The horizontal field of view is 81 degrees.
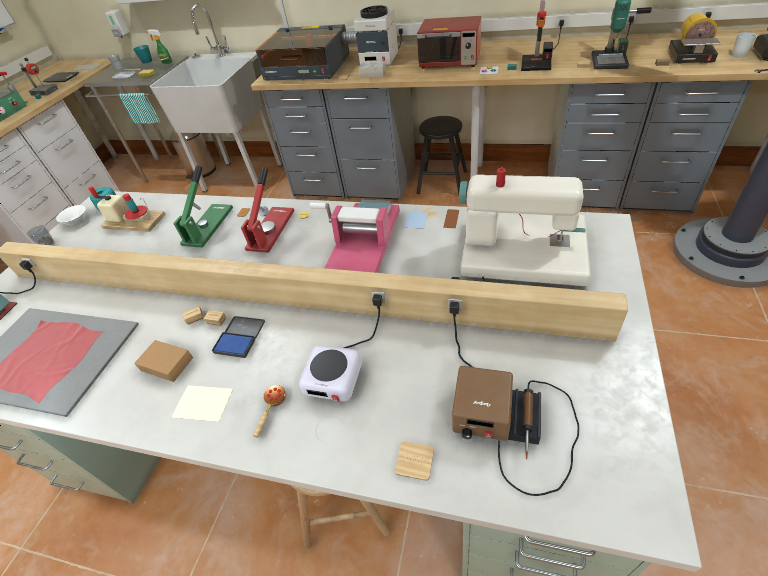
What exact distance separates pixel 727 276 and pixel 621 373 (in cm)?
173.4

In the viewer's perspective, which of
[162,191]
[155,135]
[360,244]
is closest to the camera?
[360,244]

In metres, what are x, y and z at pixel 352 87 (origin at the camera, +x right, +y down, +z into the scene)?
(-0.189, -1.202, 2.718)

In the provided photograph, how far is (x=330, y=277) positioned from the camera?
1.340 metres

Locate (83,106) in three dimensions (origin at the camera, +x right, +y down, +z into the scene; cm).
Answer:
(-261.3, -157.8, 394.4)

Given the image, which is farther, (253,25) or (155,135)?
(155,135)

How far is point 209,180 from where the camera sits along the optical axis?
3.812 metres

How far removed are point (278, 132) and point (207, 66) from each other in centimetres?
87.1

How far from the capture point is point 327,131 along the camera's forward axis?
3.007 meters

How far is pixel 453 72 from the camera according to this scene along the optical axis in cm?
262.7

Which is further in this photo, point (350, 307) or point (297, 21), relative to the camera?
point (297, 21)

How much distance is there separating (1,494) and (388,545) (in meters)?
1.778

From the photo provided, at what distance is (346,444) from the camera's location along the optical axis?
3.630 feet

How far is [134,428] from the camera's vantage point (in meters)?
1.209

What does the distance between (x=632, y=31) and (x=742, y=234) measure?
1.353 meters

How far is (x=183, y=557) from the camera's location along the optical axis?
5.821 feet

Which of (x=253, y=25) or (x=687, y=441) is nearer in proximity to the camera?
(x=687, y=441)

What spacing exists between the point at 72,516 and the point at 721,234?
11.326 feet

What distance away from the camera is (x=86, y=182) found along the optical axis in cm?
343.1

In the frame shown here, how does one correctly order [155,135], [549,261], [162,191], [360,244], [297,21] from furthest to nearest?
[155,135] → [162,191] → [297,21] → [360,244] → [549,261]

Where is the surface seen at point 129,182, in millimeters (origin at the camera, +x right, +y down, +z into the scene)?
(-2218, -919, 3951)

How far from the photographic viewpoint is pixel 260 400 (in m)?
1.224

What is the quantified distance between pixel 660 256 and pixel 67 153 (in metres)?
4.035
